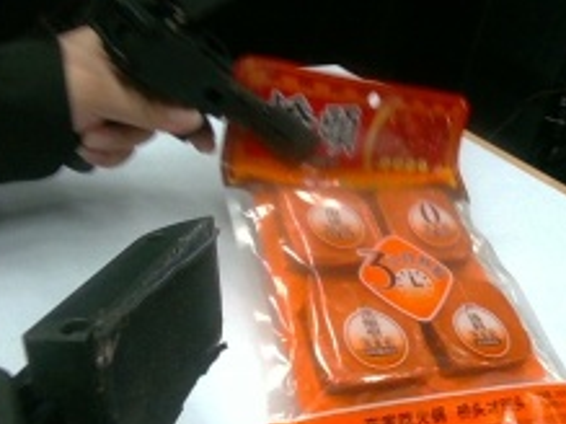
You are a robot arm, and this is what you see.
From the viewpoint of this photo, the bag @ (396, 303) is 30.9 cm away.
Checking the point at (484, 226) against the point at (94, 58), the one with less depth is the point at (94, 58).
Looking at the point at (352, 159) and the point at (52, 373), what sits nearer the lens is the point at (52, 373).
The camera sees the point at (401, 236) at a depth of 34.7 cm.
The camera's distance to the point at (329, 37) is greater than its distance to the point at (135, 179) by 109.4 cm.
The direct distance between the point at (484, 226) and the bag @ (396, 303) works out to 18.8 cm.
